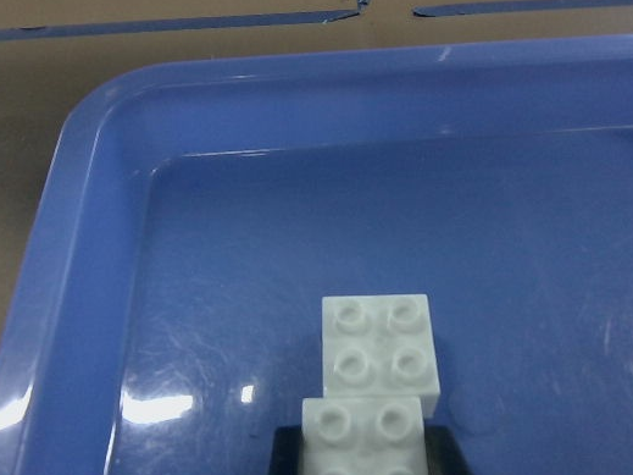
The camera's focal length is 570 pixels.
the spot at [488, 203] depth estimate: 21.7 cm.
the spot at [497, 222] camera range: 21.1 cm.
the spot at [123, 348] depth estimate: 18.4 cm.
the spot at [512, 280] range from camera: 19.6 cm.
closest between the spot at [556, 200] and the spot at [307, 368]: The spot at [307, 368].
